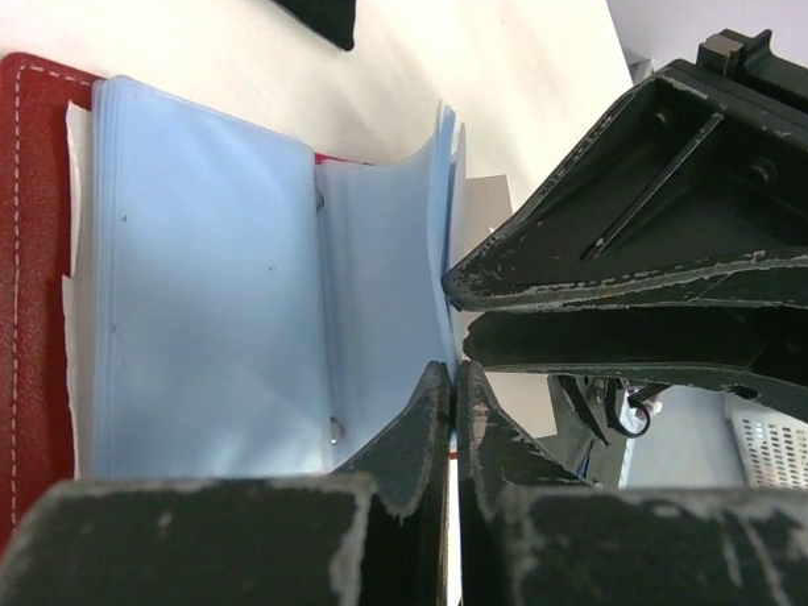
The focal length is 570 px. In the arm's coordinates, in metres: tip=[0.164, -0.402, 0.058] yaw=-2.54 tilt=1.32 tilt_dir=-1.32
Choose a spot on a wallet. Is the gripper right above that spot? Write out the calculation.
Wallet: at (273, 320)
Spot straight below the gripper: (372, 383)
Offset right in the image: about -0.026 m
Offset up in the image: about 0.015 m
Image right, in the arm's axes = (cos(yaw), sin(yaw)) = (cos(-2.54), sin(-2.54)) = (-0.824, -0.566)
Image up, in the arm's axes = (-sin(yaw), cos(yaw)) = (0.566, -0.824)
Move = offset right * image right + offset up * image up = -0.026 * (-0.824, -0.566) + 0.015 * (0.566, -0.824) = (0.030, 0.002) m
Target = tip + move = (0.164, -0.402) + (0.030, 0.002) = (0.194, -0.400) m
Length of the move = sqrt(0.030^2 + 0.002^2) = 0.030 m
Lined up (within 0.02 m)? 0.030 >= 0.02, so no
